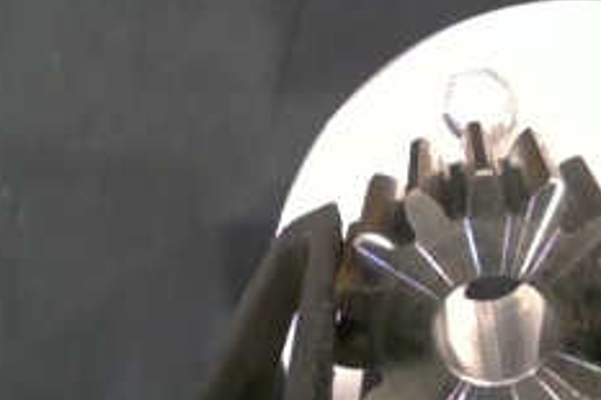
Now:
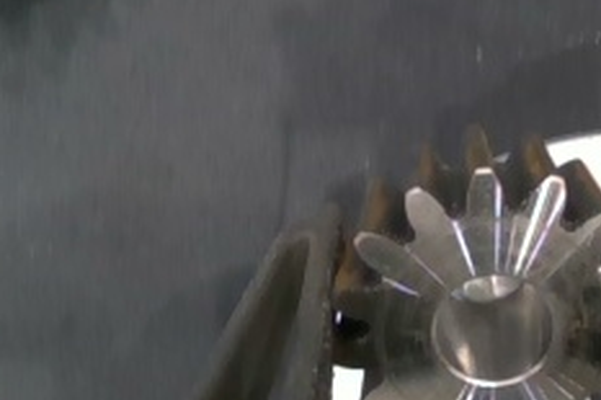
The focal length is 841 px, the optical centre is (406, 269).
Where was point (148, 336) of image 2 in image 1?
[155, 149]
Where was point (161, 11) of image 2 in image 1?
out of view
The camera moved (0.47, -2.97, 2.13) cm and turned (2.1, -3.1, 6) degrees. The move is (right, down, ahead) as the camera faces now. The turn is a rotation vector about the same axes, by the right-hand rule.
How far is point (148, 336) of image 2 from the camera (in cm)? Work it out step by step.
Match in image 1: (155, 149)
Lens distortion: small
Corrected for the turn = (155, 149) rotated by (-2.1, 3.1, -6) degrees = (195, 206)
Parallax in y = 206 - 336 = -130 px
Pixels from centre = 206 - 269 = -63 px
Depth = (focal length * move down - pixels from centre * move ahead) / parallax = (841 * (-2.97) - (-63) * 2.13) / (-130) = (-2497.77 - (-134.19)) / (-130) = -2363.58 / (-130) = 18.2 cm
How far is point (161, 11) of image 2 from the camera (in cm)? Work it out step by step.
Match in image 1: out of view, so can't triangulate
Estimated depth ~ 16.0 cm
